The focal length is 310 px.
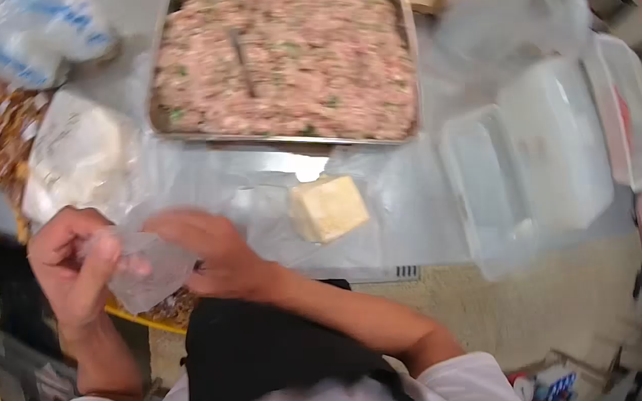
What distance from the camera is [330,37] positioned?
488 millimetres

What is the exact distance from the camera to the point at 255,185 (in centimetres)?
53.2

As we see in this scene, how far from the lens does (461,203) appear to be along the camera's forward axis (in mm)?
569

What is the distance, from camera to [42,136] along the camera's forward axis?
413 mm

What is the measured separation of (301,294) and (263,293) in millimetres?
41

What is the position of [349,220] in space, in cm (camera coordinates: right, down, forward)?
(4.5, 3.1, 47.9)

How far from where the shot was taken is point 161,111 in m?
0.481

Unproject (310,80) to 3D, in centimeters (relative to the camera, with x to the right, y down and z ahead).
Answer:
(-1.4, -19.4, 47.8)

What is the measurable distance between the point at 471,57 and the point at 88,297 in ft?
2.381

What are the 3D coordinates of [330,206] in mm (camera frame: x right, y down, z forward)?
(15, 9, 476)

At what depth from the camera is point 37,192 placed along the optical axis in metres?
0.405

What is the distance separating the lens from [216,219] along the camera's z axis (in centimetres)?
28.0

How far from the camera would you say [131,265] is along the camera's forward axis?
19.7 cm

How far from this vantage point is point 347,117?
0.469 m

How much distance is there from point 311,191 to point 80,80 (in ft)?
2.184
